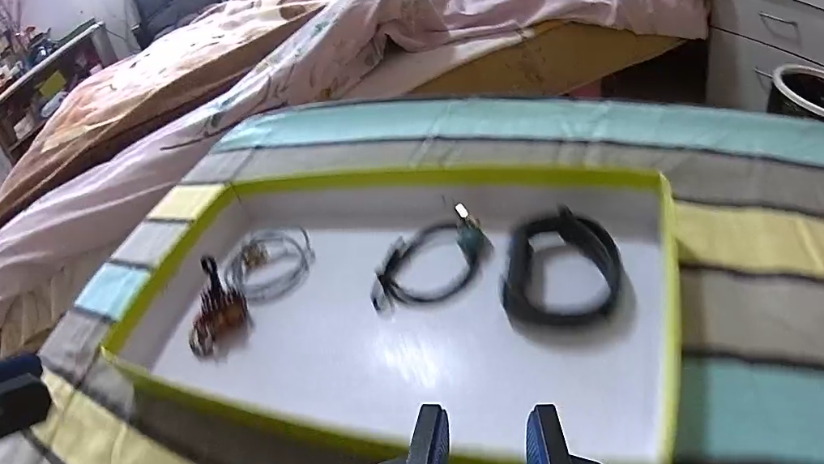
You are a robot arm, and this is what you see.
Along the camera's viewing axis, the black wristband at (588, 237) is 231 millimeters out.
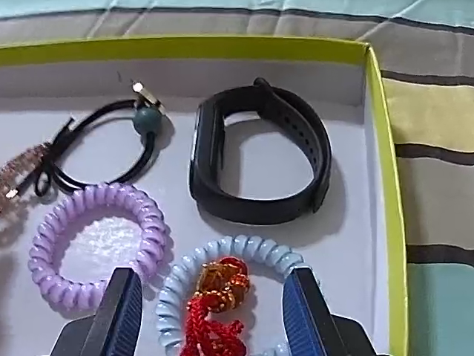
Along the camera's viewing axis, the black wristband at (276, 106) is 189 millimeters out.
